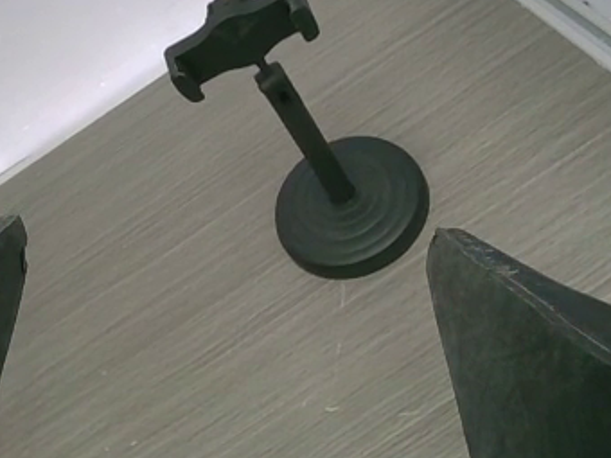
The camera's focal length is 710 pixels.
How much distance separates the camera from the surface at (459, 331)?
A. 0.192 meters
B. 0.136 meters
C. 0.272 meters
B. 0.136 meters
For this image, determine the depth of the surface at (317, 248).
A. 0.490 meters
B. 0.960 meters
A. 0.490 meters
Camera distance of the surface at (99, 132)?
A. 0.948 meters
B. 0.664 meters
B. 0.664 meters
